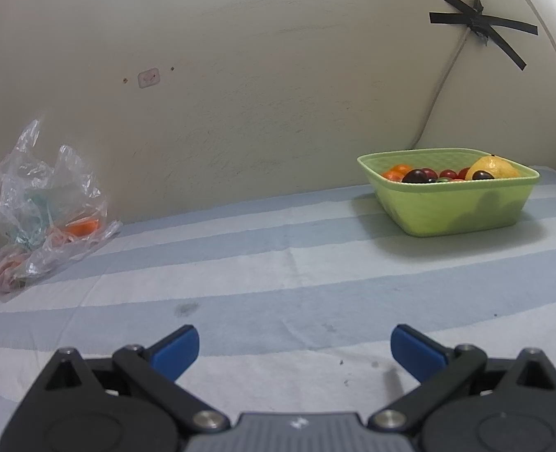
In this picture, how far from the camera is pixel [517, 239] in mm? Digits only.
213
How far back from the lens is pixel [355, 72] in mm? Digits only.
373
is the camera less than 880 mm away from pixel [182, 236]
yes
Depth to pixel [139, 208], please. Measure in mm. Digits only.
457
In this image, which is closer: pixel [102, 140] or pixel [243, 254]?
pixel [243, 254]
